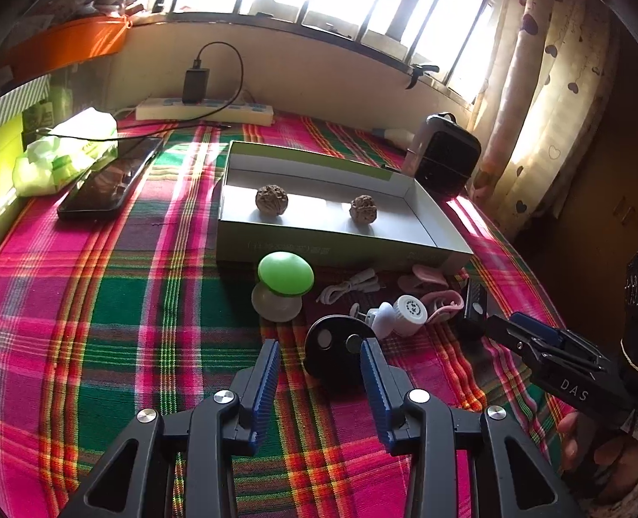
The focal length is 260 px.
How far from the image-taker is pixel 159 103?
349 millimetres

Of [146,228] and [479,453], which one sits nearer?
[479,453]

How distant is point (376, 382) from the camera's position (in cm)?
8.4

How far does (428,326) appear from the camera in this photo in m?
0.198

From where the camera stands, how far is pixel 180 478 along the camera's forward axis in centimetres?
7.8

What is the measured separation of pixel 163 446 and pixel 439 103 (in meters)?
0.808

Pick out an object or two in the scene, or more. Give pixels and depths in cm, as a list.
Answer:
- pale disc (276,306): 16.1 cm
- black round disc (335,347): 13.9 cm
- black phone (105,185): 19.7 cm

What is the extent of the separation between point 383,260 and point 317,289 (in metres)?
0.063

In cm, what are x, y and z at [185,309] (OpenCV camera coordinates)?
(-8.2, 3.0, 14.6)

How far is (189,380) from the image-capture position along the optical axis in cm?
11.7

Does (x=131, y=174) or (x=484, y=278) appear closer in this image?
(x=131, y=174)

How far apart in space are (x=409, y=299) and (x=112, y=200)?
26.8 centimetres

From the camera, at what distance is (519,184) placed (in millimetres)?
729

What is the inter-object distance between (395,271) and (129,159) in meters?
0.316

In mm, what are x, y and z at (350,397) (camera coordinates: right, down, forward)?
(19, 80, 138)

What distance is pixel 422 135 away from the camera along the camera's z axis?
0.348 metres

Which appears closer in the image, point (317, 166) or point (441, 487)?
point (441, 487)

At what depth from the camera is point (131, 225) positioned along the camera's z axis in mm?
177
